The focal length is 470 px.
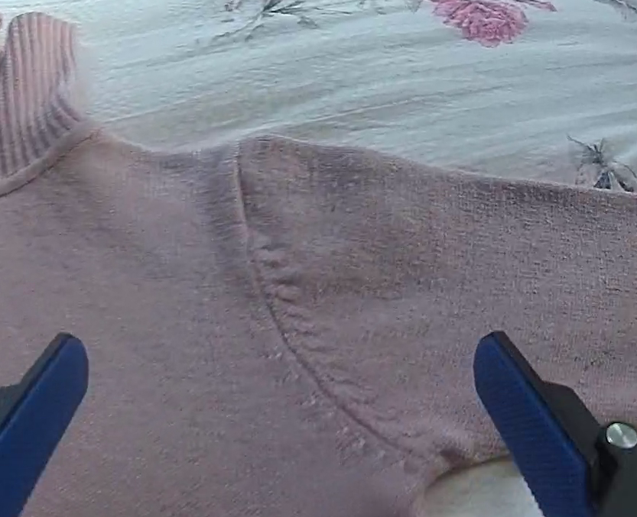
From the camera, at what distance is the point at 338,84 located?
278 millimetres

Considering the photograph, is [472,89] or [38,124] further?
[472,89]

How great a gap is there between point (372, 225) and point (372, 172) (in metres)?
0.03

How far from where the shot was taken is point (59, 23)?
0.28 meters

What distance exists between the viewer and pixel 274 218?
0.23 metres

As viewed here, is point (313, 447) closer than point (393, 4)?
Yes

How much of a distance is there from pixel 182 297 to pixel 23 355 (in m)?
0.08

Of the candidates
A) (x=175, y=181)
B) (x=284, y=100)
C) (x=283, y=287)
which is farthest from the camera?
(x=284, y=100)

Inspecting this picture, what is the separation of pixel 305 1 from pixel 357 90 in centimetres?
11.5

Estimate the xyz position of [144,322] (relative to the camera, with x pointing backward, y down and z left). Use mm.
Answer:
(-198, 30, 77)

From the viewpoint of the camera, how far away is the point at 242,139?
25.4 centimetres

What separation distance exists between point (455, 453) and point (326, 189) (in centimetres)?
14.1

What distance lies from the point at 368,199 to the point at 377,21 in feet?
0.54

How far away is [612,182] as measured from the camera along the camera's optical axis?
9.60 inches

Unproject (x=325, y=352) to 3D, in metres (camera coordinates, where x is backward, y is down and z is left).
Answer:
(-0.199, 0.040, -0.003)

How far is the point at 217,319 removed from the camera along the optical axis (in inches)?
7.99

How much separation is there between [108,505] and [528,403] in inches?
6.31

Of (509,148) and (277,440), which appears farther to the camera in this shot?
(509,148)

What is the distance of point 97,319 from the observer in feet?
0.64

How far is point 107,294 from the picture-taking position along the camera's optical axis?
0.20 metres

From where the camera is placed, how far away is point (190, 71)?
0.935 ft

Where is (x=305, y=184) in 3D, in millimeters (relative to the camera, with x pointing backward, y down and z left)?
(-236, -38, 6)

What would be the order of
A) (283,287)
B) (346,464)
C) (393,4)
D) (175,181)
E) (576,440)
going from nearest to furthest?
1. (576,440)
2. (346,464)
3. (283,287)
4. (175,181)
5. (393,4)
